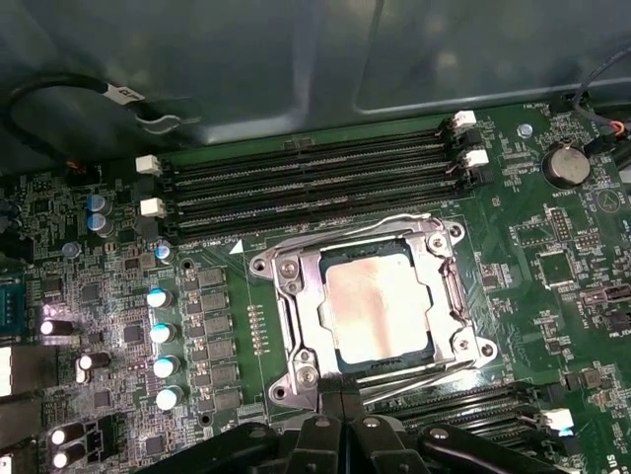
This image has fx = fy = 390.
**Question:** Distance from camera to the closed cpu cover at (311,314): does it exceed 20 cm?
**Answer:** no

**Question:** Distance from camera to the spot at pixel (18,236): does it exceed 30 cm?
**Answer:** no

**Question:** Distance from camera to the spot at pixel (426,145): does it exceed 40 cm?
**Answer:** no

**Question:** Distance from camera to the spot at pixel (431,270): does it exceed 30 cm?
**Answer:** no

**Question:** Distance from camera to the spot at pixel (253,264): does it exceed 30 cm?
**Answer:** no

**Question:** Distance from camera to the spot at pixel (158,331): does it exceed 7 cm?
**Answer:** yes

